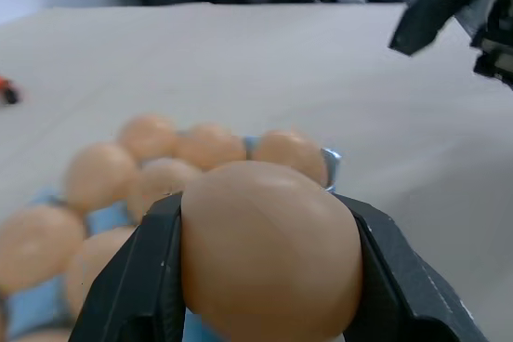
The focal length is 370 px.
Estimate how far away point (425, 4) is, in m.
0.178
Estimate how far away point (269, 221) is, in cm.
7.2
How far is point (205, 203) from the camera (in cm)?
7.9
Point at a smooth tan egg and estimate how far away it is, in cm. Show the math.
Pixel: (271, 252)
Edge pixels: (181, 258), (361, 258)
Apparent size = 361 − 181 = 180 px
Actual size ≈ 3.6 cm
Depth = focal length × actual size ÷ apparent size = 370 × 3.6 ÷ 180 = 7.4 cm
